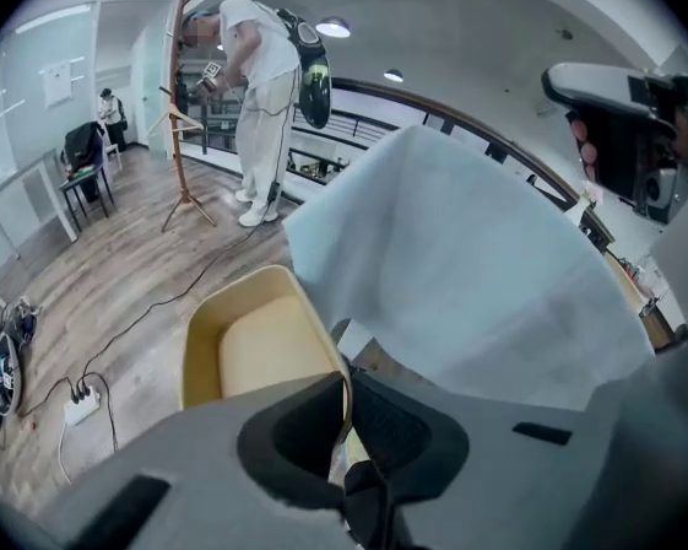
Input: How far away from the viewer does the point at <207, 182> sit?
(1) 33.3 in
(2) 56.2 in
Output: (2)
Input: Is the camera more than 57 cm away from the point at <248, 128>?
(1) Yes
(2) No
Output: (1)
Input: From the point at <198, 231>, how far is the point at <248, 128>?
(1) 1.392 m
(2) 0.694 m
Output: (2)
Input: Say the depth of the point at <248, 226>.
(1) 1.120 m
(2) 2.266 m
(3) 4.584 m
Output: (1)
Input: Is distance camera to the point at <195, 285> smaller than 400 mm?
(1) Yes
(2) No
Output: (2)
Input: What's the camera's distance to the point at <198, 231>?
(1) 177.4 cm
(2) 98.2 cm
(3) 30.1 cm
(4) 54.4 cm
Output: (2)
